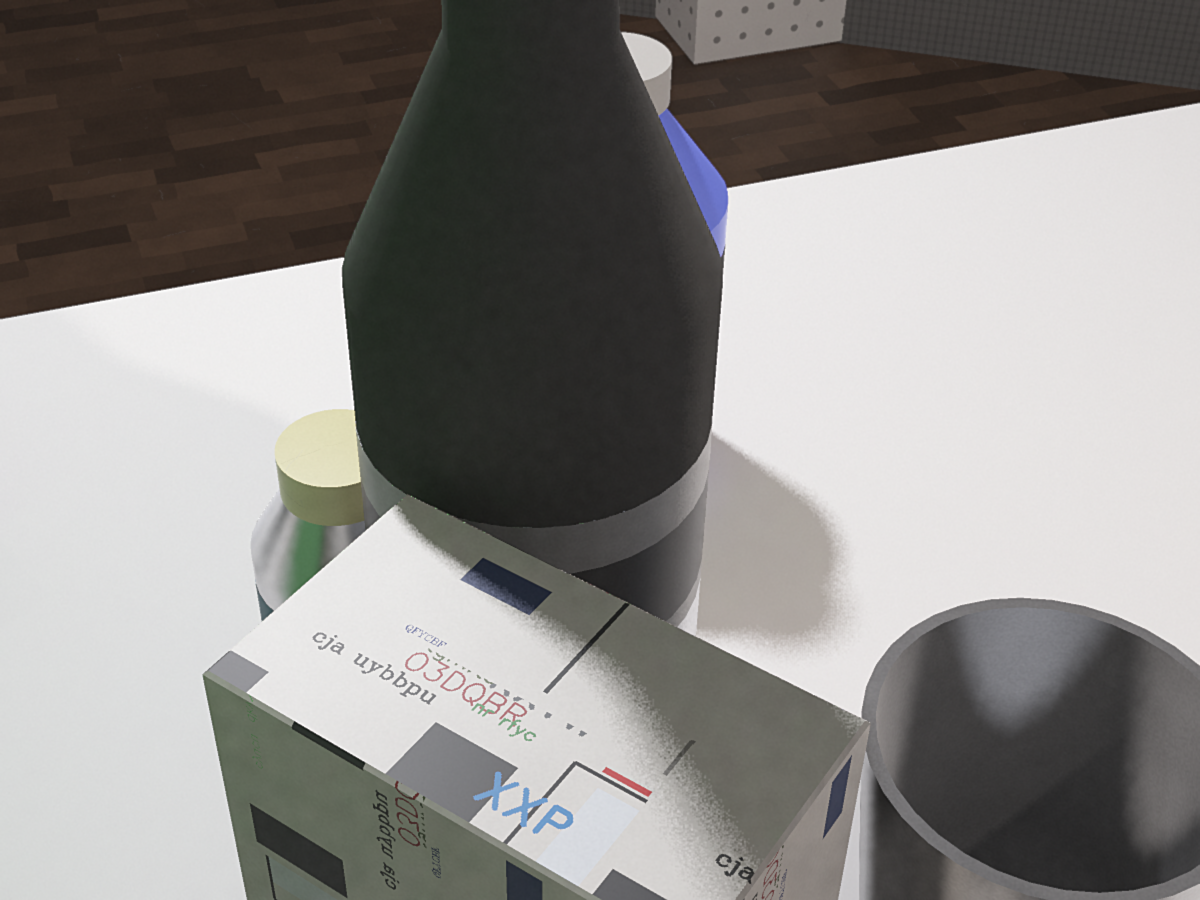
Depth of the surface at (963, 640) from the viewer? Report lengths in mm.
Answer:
382
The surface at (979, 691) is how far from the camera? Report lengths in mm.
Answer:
392
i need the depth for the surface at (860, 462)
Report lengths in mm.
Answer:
584
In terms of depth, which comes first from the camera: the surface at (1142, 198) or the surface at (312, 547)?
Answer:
surface at (312, 547)
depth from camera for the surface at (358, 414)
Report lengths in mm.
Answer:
351
